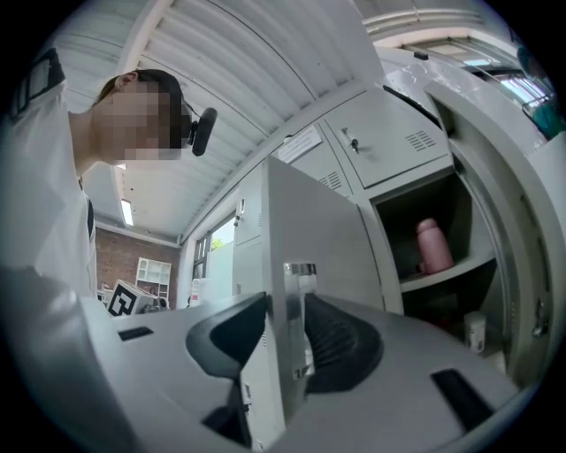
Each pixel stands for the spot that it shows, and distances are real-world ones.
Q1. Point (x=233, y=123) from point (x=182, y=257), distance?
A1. Looks like 3952mm.

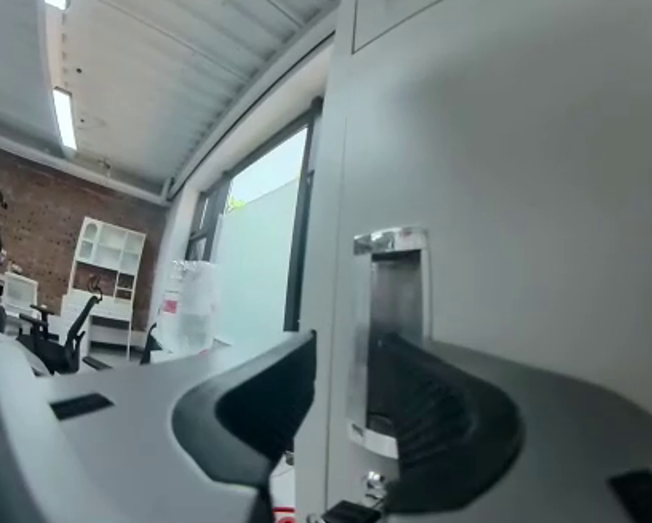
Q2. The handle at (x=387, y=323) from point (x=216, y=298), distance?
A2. Looks like 1210mm.

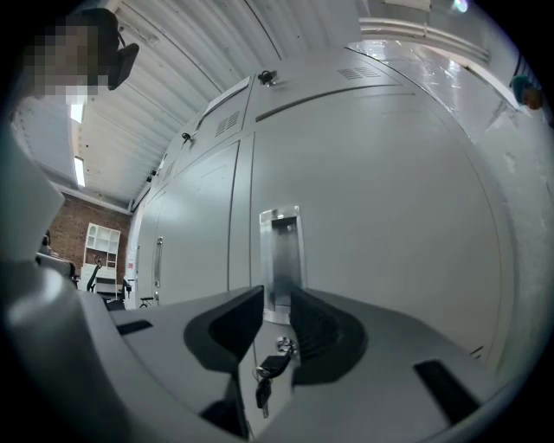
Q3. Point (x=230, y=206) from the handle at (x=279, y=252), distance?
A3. Looks like 88mm.

